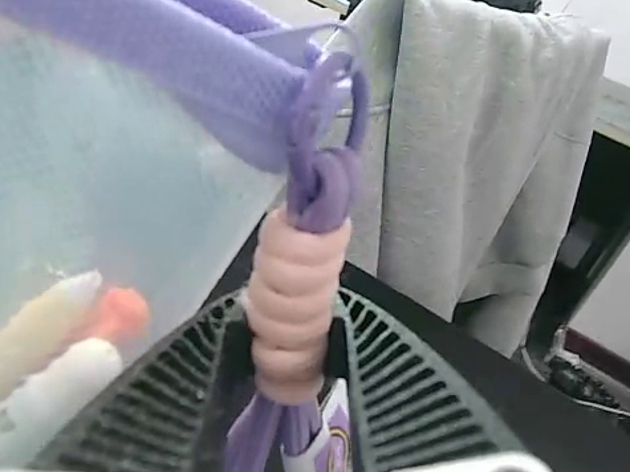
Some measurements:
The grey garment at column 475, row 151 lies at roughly 677 mm from the camera.
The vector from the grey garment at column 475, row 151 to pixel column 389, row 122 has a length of 140 mm.
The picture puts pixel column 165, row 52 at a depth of 103 mm.
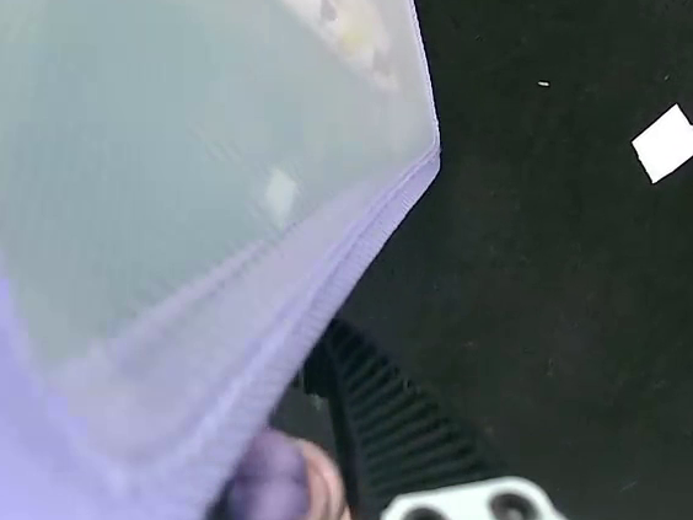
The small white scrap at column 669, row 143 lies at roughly 233 mm from the camera.
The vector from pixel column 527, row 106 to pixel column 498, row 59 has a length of 22 mm.
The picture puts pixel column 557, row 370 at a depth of 262 mm.
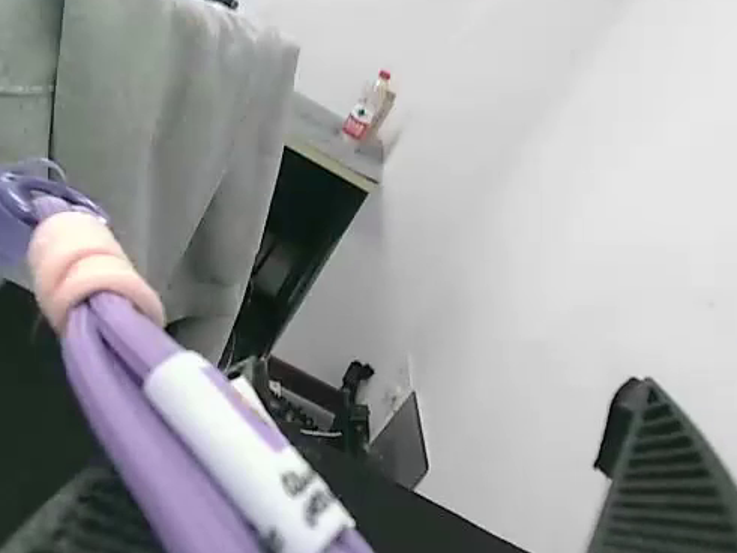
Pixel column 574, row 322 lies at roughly 1063 mm from the camera.
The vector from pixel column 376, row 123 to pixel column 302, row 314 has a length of 634 mm.
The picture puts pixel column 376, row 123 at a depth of 2024 mm.
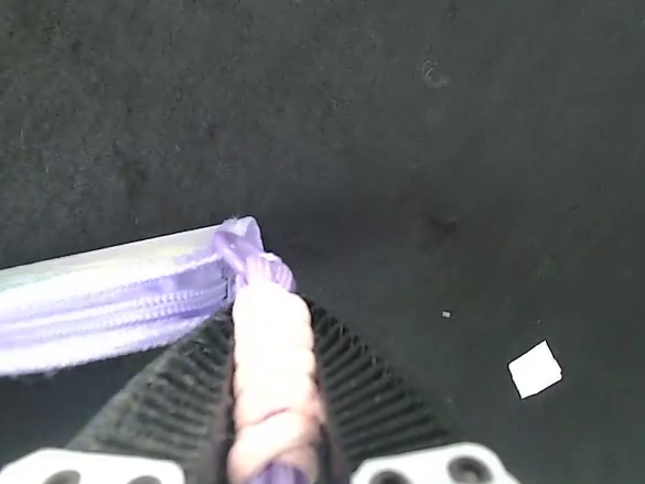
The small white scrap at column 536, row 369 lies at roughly 266 mm from the camera.
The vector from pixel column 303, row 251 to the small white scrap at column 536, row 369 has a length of 138 mm.
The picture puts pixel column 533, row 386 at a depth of 267 mm.
